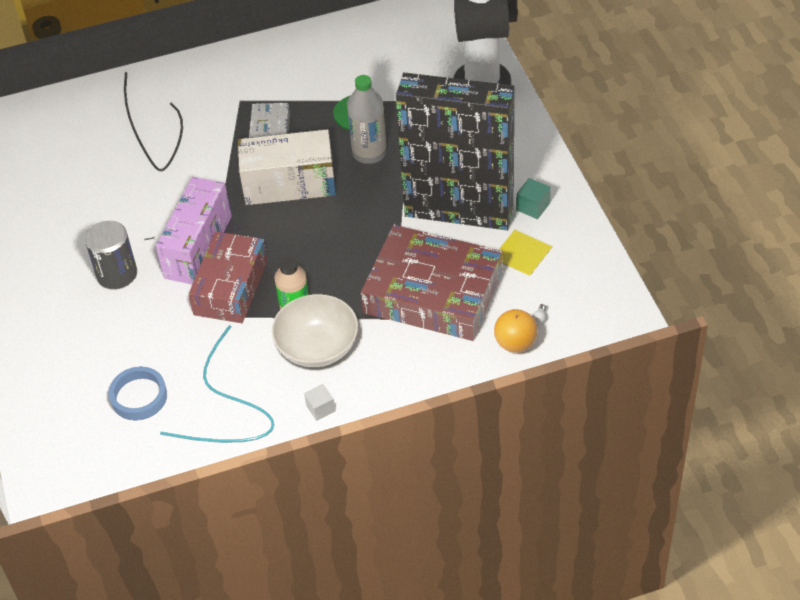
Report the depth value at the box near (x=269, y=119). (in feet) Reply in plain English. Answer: It's about 9.8 feet away.
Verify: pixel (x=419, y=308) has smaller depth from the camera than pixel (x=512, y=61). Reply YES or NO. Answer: YES
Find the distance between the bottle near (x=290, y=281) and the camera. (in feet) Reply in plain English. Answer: 8.7 feet, roughly.
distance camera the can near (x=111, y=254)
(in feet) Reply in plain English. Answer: It's about 8.9 feet away.
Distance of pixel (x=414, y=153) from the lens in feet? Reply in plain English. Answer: 8.9 feet from the camera.
